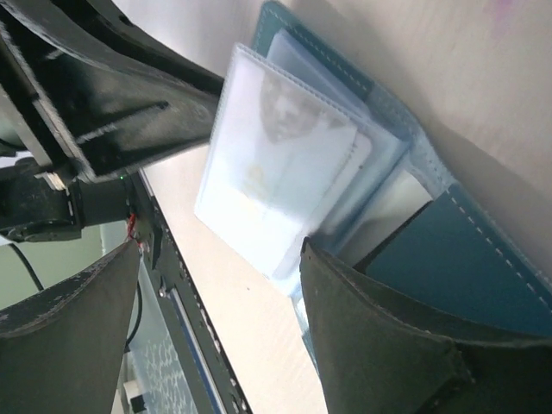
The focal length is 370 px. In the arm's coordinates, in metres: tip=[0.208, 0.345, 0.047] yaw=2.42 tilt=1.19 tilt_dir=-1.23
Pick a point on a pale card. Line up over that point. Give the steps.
Pale card: at (304, 185)
Going straight down, the gripper lands at: (267, 237)
Gap right in the picture ~ 0.018 m
Gap up in the picture ~ 0.029 m
Picture right, in the arm's axes = (cos(yaw), sin(yaw)) = (cos(2.42), sin(2.42)) = (-0.751, 0.661)
Picture up, in the arm's axes = (-sin(yaw), cos(yaw)) = (-0.661, -0.751)
Move = gap right * picture right + gap up * picture up = 0.018 * (-0.751, 0.661) + 0.029 * (-0.661, -0.751) = (-0.033, -0.010) m
New position = tip + move = (0.208, 0.345) + (-0.033, -0.010) = (0.175, 0.335) m
Length of the move = sqrt((-0.033)**2 + (-0.010)**2) = 0.034 m
Already lined up (within 0.02 m)? 0.034 >= 0.02, so no
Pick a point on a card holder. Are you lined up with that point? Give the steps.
Card holder: at (475, 276)
Going straight down, the gripper lands at: (267, 237)
Gap right in the picture ~ 0.075 m
Gap up in the picture ~ 0.024 m, ignoring height (the point only appears below the landing spot because of the viewpoint)
Picture right, in the arm's axes = (cos(yaw), sin(yaw)) = (cos(2.42), sin(2.42)) = (-0.751, 0.661)
Picture up, in the arm's axes = (-sin(yaw), cos(yaw)) = (-0.661, -0.751)
Move = gap right * picture right + gap up * picture up = 0.075 * (-0.751, 0.661) + 0.024 * (-0.661, -0.751) = (-0.072, 0.032) m
New position = tip + move = (0.208, 0.345) + (-0.072, 0.032) = (0.136, 0.377) m
Length of the move = sqrt((-0.072)**2 + 0.032**2) = 0.079 m
Lined up (within 0.02 m)? 0.079 >= 0.02, so no
